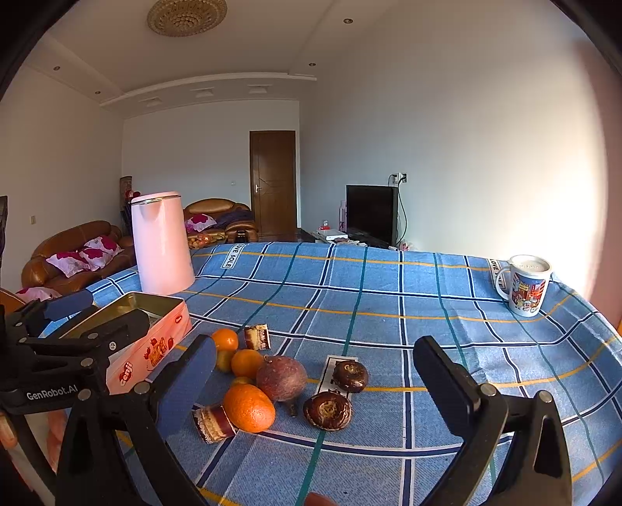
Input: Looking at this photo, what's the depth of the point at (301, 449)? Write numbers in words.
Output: Sixteen centimetres
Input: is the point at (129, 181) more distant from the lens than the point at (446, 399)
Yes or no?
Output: Yes
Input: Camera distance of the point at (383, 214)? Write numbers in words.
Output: One hundred seventy-three centimetres
